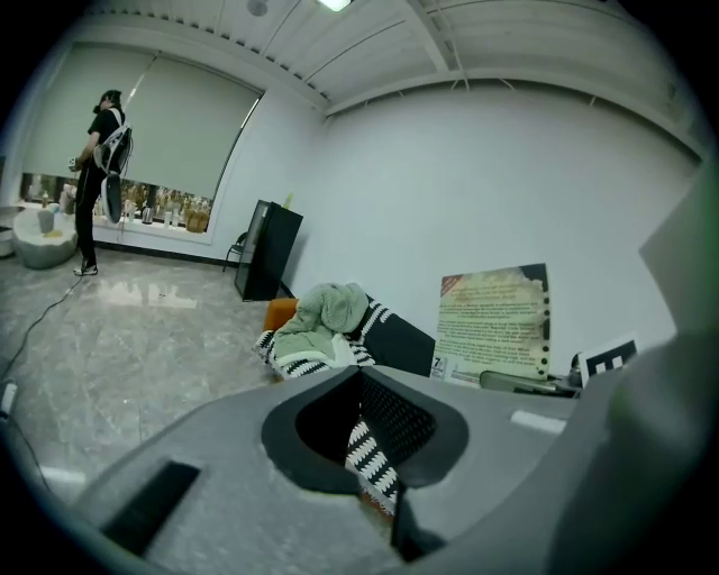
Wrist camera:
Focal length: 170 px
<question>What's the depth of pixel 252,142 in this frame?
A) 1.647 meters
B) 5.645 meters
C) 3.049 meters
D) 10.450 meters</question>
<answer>A</answer>
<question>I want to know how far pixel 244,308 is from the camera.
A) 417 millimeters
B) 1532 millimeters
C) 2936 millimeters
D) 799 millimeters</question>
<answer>B</answer>
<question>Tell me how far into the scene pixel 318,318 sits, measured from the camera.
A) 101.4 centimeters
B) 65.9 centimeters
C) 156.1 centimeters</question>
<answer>A</answer>
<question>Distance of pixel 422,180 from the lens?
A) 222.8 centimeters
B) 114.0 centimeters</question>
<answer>B</answer>
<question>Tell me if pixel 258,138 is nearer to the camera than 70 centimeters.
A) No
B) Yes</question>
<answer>A</answer>
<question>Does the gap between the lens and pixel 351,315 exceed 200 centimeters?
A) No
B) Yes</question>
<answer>A</answer>
